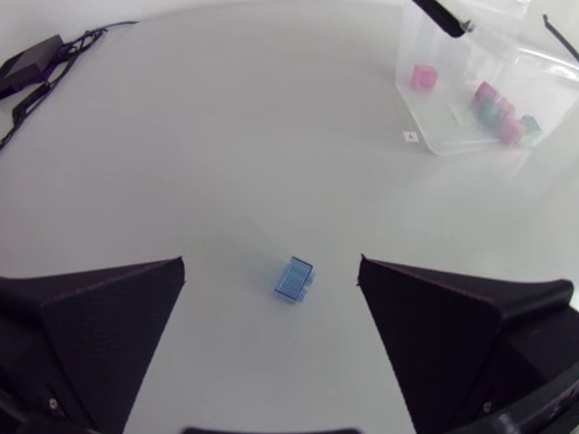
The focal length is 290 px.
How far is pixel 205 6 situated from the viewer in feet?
1.53

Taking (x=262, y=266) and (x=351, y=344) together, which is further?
(x=262, y=266)

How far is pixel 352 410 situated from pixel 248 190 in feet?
0.77

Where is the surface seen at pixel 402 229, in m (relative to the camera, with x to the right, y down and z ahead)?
(0.112, 0.014, 0.271)

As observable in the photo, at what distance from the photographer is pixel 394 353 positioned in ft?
0.27

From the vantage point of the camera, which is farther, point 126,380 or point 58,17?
point 58,17

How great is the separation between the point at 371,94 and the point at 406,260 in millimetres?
221

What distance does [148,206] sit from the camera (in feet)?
0.92

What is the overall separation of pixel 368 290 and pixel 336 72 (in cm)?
34.7

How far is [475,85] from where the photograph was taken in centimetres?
35.2

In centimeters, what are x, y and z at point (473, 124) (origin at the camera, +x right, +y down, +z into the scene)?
(26.0, -12.2, 32.7)

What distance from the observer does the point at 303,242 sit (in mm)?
267

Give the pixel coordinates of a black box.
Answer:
(22, 68)

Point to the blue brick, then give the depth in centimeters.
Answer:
[293,280], 22.2 centimeters

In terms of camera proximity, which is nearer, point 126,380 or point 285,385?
point 126,380

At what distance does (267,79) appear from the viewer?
35.7cm

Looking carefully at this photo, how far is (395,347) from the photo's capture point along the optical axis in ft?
0.27

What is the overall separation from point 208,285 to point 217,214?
0.07 metres

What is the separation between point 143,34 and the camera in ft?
1.42
